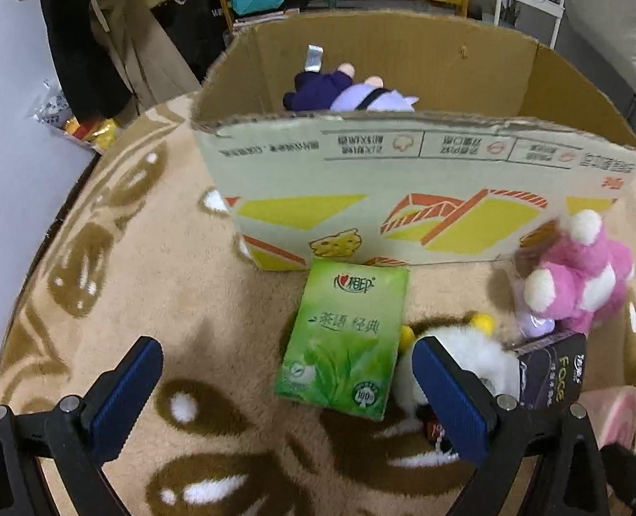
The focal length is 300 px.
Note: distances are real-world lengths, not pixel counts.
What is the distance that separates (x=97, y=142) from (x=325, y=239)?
1004 millimetres

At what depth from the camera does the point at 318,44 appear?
17.9 centimetres

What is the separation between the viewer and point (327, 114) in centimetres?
8.8

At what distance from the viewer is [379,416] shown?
0.119m

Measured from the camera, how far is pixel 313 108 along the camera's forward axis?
18.8 centimetres

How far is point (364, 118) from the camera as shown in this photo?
88 mm

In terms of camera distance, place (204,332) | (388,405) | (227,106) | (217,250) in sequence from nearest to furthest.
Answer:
1. (227,106)
2. (388,405)
3. (204,332)
4. (217,250)

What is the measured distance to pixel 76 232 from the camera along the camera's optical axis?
0.820 feet

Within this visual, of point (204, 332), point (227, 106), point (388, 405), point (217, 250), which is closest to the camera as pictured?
point (227, 106)

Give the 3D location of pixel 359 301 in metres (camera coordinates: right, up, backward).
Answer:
(0.020, -0.021, -0.142)

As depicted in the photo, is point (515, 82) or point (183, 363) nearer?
point (183, 363)

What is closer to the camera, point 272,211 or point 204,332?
point 272,211

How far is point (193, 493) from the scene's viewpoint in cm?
12.3

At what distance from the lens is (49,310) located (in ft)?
0.645

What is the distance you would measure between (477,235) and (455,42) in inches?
6.17

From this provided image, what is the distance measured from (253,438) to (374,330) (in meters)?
0.091

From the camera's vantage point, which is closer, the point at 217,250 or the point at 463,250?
the point at 463,250

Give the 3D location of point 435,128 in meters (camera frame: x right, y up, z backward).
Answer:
(0.041, 0.044, -0.090)

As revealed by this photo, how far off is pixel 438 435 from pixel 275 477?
93 mm

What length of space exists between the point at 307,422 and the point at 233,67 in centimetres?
20.0

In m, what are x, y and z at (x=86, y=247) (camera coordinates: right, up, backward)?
(-0.218, 0.010, -0.220)

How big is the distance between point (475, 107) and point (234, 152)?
0.757 ft

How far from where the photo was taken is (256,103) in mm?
177
